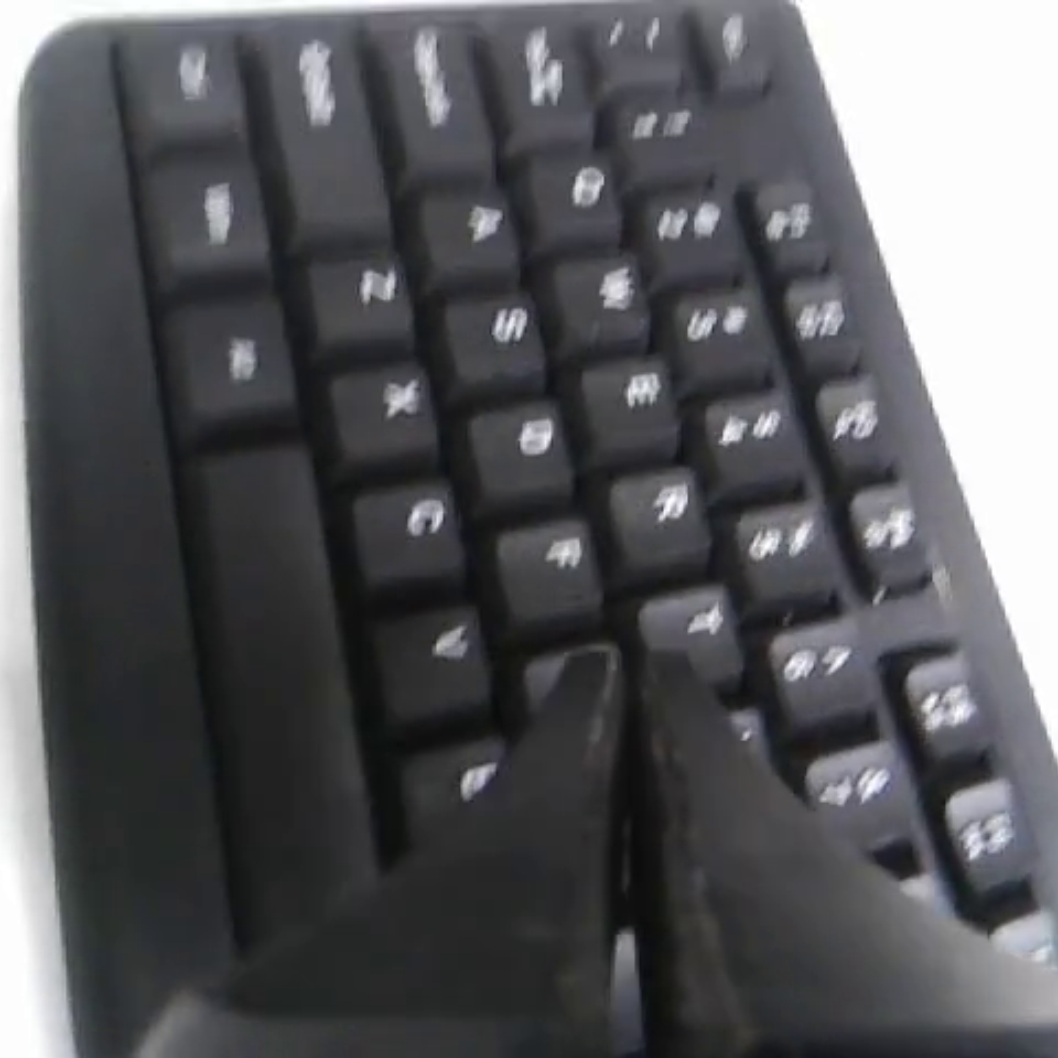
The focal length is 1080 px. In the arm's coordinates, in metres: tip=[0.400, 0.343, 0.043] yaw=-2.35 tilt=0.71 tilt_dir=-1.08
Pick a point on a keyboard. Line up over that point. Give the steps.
Keyboard: pixel (468, 351)
Going straight down, the gripper lands at: (559, 799)
Error right in the image: about -0.017 m
Error up in the image: about 0.067 m
Image right, in the arm's axes = (cos(yaw), sin(yaw)) = (cos(-2.35), sin(-2.35)) = (-0.703, -0.711)
Image up, in the arm's axes = (-sin(yaw), cos(yaw)) = (0.711, -0.703)
Move = error right * image right + error up * image up = -0.017 * (-0.703, -0.711) + 0.067 * (0.711, -0.703) = (0.060, -0.035) m
Goal = tip + move = (0.400, 0.343) + (0.060, -0.035) = (0.460, 0.308) m
Length of the move = sqrt(0.060^2 + (-0.035)^2) = 0.069 m
Lined up before the move (within 0.02 m)? 0.069 >= 0.02, so no
